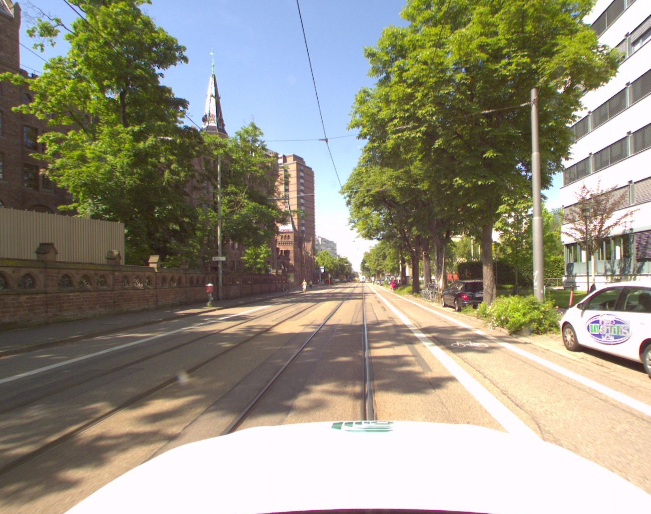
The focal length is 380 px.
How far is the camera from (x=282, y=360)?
725 cm

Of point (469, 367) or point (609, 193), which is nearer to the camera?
point (469, 367)

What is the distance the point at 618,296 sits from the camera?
607 cm

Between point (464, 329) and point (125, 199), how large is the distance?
19.2 metres

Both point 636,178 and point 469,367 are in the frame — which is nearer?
point 469,367

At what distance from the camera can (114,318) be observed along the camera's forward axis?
16528 mm

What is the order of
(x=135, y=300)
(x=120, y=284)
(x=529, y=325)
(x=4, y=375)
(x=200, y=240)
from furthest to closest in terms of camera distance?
(x=200, y=240)
(x=135, y=300)
(x=120, y=284)
(x=529, y=325)
(x=4, y=375)

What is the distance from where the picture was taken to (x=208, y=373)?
6.34 m

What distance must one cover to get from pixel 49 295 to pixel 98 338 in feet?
12.1

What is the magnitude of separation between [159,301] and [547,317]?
61.2 feet

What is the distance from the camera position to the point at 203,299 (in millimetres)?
26852

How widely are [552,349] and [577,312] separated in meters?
0.96

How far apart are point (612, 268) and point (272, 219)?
2950 cm

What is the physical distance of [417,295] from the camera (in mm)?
29378

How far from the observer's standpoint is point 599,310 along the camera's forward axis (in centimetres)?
653

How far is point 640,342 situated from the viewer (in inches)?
217

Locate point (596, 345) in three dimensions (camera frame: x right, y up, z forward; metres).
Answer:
(5.01, -1.61, 6.59)

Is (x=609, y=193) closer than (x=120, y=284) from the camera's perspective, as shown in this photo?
No

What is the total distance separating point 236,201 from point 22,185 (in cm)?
1812

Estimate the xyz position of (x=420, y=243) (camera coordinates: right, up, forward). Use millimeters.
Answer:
(8878, 1220, 34870)

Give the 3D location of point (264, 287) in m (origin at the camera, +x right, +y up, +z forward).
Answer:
(-6.57, -3.46, 43.37)

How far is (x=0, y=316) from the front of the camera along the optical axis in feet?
40.8

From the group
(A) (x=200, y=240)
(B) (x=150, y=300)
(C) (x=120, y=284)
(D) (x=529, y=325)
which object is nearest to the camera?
(D) (x=529, y=325)
